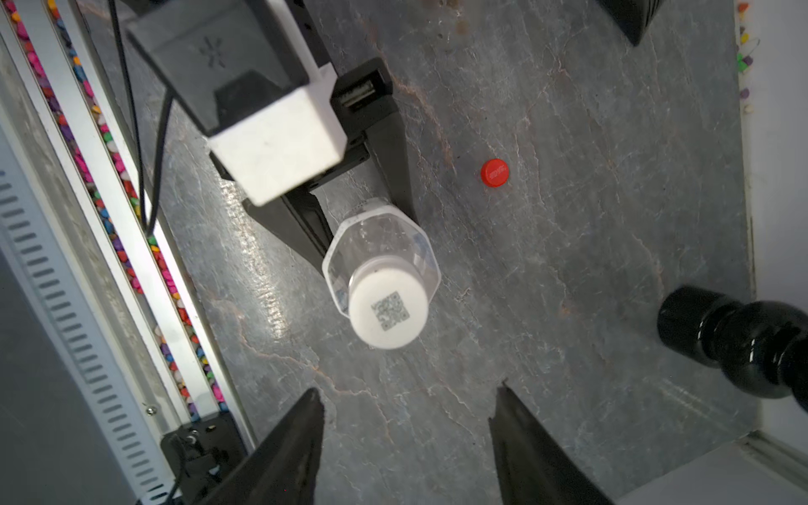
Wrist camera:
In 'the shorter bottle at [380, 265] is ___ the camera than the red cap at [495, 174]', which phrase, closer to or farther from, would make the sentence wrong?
farther from
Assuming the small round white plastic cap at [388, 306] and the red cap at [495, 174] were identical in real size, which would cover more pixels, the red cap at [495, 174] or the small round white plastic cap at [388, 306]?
the small round white plastic cap
